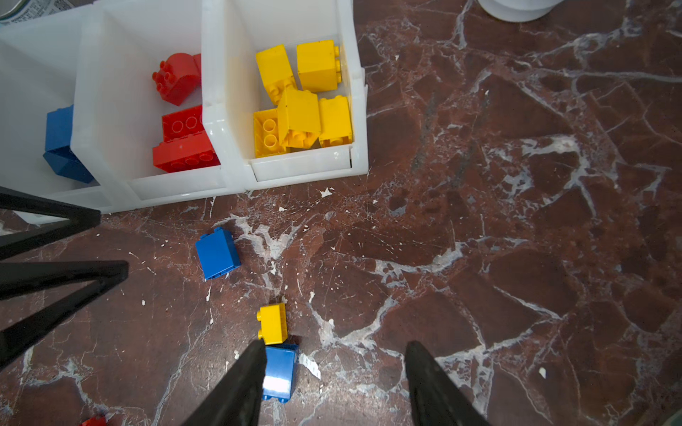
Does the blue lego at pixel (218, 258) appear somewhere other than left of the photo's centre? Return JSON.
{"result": "no"}
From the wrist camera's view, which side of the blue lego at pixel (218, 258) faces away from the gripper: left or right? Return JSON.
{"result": "left"}
